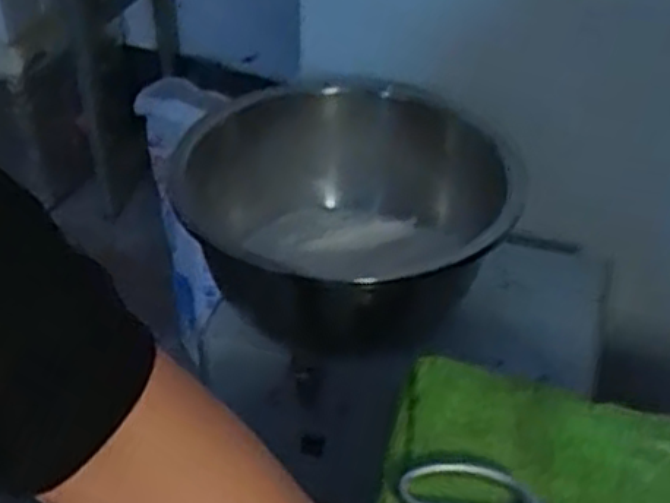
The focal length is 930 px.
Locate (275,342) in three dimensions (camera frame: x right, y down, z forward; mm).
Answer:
(-74, 115, 1152)

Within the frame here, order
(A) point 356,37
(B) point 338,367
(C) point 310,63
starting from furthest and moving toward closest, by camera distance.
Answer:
(C) point 310,63 > (A) point 356,37 > (B) point 338,367

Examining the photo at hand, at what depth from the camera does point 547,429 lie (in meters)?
0.667

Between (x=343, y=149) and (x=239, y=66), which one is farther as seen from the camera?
(x=239, y=66)

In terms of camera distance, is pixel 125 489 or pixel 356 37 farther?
pixel 356 37

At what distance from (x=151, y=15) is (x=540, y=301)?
61.06 inches

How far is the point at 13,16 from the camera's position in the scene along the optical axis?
6.812ft

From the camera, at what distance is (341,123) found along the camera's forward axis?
1.279 meters

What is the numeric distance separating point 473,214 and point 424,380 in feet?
1.779

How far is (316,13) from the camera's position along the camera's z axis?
1.461m

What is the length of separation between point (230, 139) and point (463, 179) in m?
0.341

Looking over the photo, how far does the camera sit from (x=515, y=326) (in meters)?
1.201

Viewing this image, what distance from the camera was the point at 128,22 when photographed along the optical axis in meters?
2.471

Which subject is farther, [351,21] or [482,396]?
[351,21]

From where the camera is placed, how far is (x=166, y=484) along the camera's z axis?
0.337 metres

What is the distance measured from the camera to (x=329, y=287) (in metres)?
0.976

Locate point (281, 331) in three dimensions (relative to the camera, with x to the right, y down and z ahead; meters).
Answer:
(-0.062, 0.093, 1.076)

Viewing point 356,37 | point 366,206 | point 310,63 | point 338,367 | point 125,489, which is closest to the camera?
point 125,489

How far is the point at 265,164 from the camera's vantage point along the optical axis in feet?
4.332

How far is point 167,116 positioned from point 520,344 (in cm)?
77.4

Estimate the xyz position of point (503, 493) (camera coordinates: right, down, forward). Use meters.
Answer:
(0.113, 0.162, 0.612)

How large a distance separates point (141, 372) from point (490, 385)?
15.42 inches

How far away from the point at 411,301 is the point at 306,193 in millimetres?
384
